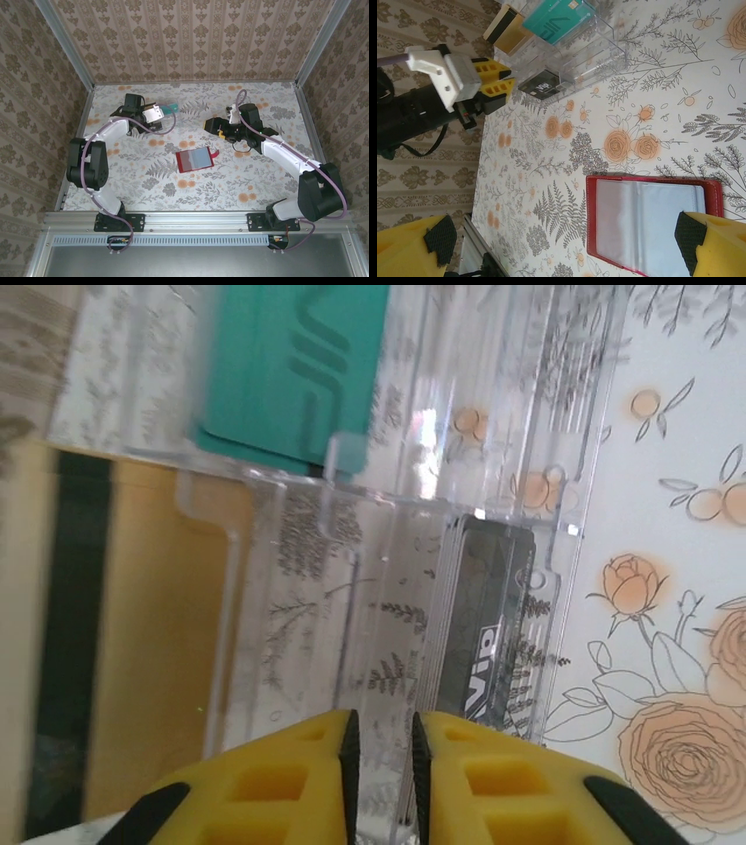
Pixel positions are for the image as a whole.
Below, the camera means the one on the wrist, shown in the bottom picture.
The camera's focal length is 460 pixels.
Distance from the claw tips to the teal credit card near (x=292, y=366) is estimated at 8.9 cm.
